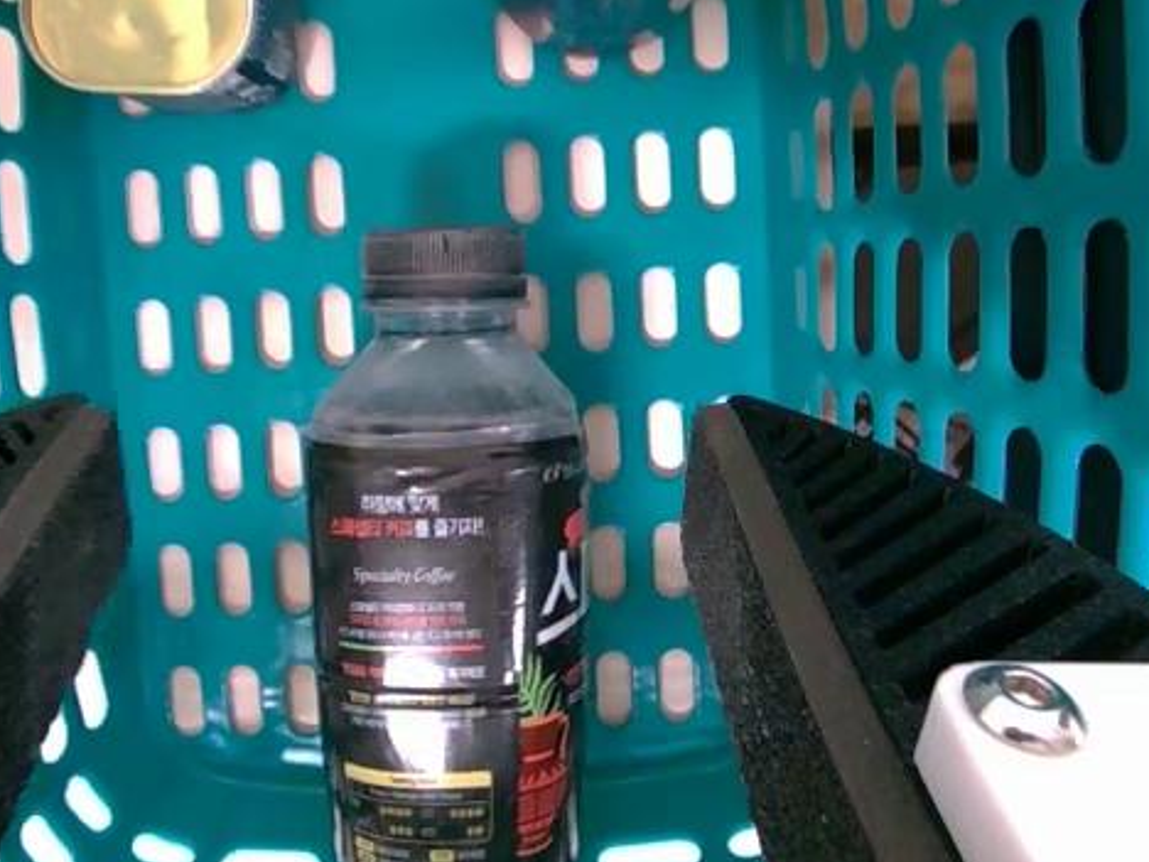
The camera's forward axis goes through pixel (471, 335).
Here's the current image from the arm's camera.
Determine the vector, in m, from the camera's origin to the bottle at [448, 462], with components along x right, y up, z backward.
(-0.005, -0.027, -0.205)

